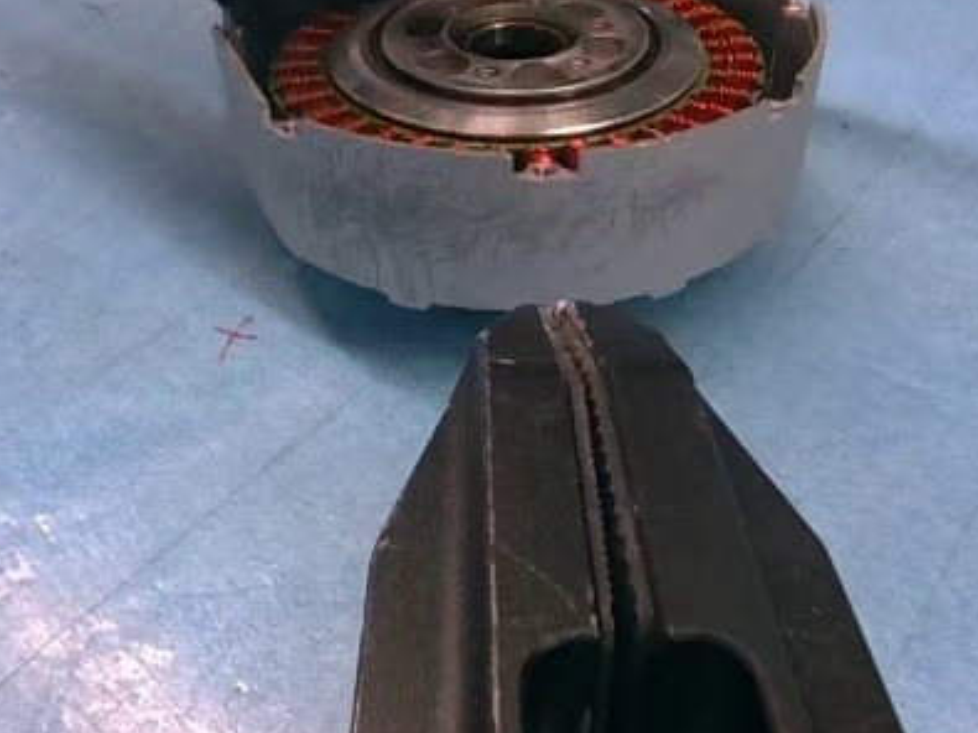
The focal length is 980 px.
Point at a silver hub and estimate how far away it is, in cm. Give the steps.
Position in the image: (568, 60)
Opposite edges: (328, 60), (706, 60)
Size in pixels = 706 - 328 = 378 px
True size ≈ 5.5 cm
Depth = focal length · true size / size in pixels = 980 · 5.5 / 378 = 14.3 cm
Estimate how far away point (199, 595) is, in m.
0.12
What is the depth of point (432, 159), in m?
0.12
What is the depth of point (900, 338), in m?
0.14
